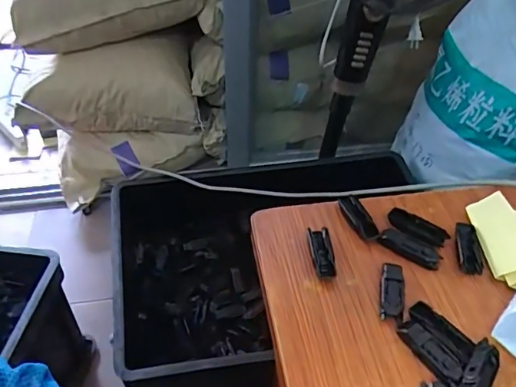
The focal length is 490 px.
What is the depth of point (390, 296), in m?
0.473
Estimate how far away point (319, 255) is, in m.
0.504
